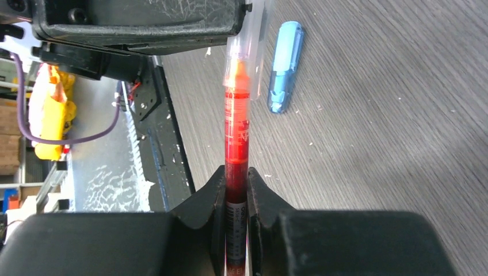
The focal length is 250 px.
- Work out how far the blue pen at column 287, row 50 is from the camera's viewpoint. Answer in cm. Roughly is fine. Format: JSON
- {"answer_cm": 24}
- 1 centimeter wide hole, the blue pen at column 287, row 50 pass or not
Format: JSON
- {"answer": false}
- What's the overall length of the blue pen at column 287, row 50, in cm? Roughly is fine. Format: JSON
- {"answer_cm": 9}
